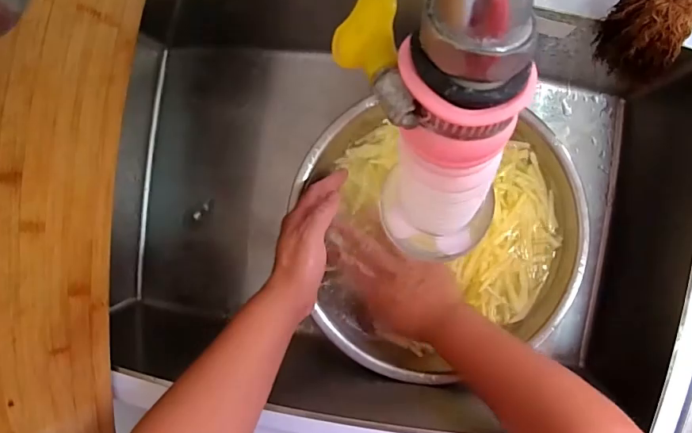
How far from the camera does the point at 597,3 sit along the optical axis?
33.9cm

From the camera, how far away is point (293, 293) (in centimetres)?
39.5

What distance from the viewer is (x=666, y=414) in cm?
34.0

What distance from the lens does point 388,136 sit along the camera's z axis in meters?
0.51

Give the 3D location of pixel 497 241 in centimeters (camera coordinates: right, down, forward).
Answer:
(15.8, 2.6, 49.3)

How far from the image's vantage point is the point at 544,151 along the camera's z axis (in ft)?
1.53

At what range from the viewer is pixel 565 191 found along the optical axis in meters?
0.46

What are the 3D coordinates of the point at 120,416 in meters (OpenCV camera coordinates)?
(-0.226, 0.190, 0.412)

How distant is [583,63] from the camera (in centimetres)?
45.3

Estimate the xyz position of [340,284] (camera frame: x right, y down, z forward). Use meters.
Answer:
(-0.007, 0.072, 0.515)

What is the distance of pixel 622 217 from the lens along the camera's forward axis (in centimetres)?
47.8

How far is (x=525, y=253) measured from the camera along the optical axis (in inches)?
19.18
